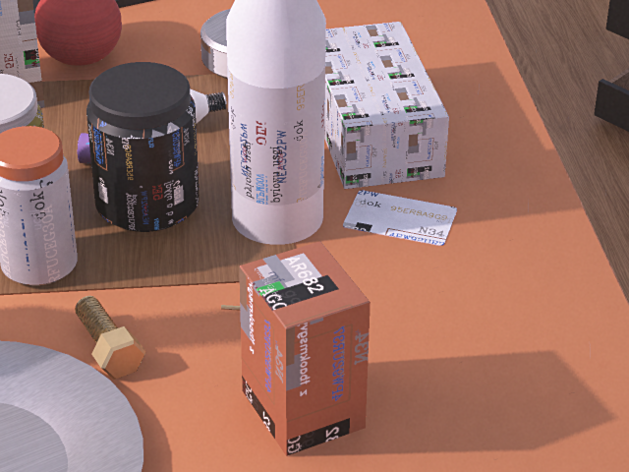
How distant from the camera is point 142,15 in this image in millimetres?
1591

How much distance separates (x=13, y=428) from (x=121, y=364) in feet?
0.30

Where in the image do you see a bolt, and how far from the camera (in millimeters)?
(109, 339), 1161 millimeters

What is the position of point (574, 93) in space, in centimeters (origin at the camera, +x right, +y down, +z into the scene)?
(47.9, -26.2, 294.3)

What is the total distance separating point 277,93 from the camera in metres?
1.21

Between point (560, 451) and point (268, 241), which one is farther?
point (268, 241)

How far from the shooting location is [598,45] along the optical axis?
3.08 metres

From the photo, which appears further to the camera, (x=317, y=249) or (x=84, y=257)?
(x=84, y=257)

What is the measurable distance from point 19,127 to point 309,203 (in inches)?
9.36

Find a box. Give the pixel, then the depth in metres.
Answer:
[381,108], 1.346 metres

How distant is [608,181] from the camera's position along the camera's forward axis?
2.73m

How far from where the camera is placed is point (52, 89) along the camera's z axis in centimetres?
147.8

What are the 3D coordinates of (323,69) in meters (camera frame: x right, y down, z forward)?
(0.007, -0.128, 1.229)

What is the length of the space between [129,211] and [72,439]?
0.785 ft

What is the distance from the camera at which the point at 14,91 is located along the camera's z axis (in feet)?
4.16

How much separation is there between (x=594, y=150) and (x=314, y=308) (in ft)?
5.97

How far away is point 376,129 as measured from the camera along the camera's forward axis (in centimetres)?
133.0

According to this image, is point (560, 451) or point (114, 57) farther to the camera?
point (114, 57)

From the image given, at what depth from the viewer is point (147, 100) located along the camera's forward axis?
1.25 meters
